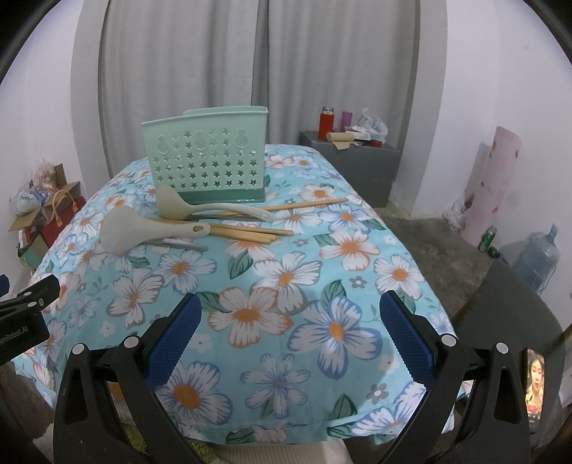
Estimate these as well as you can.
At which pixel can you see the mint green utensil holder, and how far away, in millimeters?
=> <207, 160>, 293 mm
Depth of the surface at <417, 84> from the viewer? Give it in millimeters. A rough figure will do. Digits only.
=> 1014
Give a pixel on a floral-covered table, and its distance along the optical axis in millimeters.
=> <286, 278>, 225 mm
